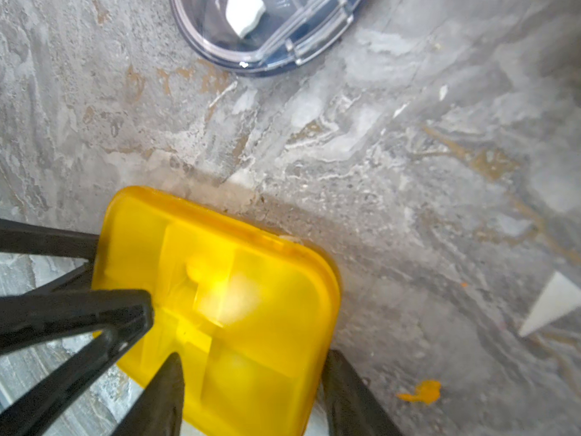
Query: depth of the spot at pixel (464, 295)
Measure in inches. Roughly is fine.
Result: 4 in
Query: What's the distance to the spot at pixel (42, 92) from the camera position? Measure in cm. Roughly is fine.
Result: 14 cm
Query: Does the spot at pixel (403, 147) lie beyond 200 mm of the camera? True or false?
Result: false
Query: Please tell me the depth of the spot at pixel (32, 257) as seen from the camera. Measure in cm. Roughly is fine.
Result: 16 cm
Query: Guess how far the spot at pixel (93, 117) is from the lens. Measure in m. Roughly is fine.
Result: 0.13 m
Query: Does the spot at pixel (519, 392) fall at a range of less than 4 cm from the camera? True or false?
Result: false
